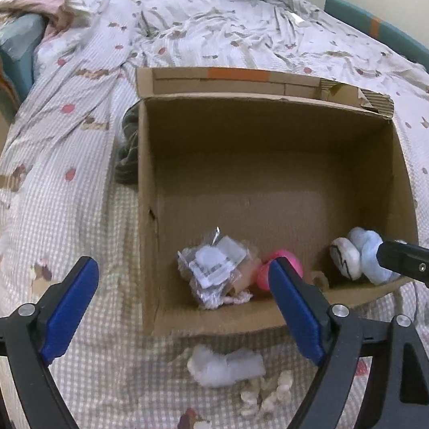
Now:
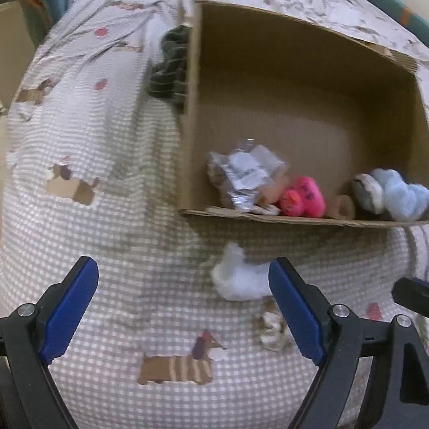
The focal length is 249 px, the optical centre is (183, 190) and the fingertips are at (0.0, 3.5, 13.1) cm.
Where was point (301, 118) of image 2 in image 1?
[273, 190]
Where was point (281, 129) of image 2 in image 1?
[250, 209]
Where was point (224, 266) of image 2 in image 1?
[197, 361]
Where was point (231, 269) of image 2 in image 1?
[203, 364]
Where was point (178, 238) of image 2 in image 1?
[154, 336]
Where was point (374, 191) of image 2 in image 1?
[350, 260]
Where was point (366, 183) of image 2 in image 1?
[343, 251]
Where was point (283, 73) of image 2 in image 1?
[249, 147]
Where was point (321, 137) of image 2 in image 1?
[294, 207]
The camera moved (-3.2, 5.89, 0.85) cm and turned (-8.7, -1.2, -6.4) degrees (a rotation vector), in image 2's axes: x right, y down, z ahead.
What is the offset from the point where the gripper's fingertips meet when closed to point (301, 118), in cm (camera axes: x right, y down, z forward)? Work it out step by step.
In image 1: (273, 190)
Lens distortion: too large to triangulate
Depth ~ 26.9 cm
Right of the camera ~ 14.3 cm
Down from the camera ~ -8.8 cm
From the fingertips = (right, down, depth) - fingertips = (14.3, -8.8, 26.9) - (0.0, 3.5, 13.1) = (14.3, -12.3, 13.8) cm
If I closed now, would that point be between the fingertips? no
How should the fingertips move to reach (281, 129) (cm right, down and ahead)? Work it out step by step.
In image 1: (250, 209)
Lens distortion: too large to triangulate
Depth ~ 26.6 cm
Right of the camera ~ 11.3 cm
Down from the camera ~ -7.1 cm
From the fingertips = (right, down, depth) - fingertips = (11.3, -7.1, 26.6) - (0.0, 3.5, 13.1) = (11.3, -10.6, 13.5) cm
If I closed now, would that point be between the fingertips? no
